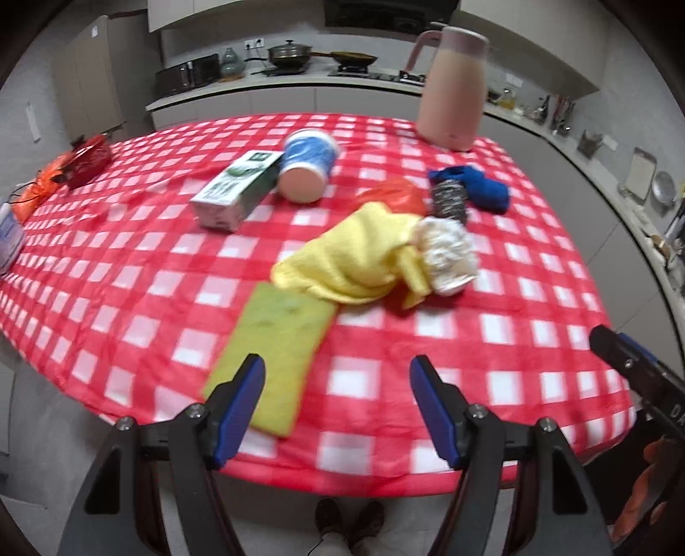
Where in the image do you see the green-white carton, and how far from the camera (in inches)?
(235, 190), 9.6 in
What's the distance to the yellow cloth near (355, 261) from the camera position in inches? Digits only.
7.4
How far back from the lens is the point at (184, 173) in inches? Digits only.
12.7
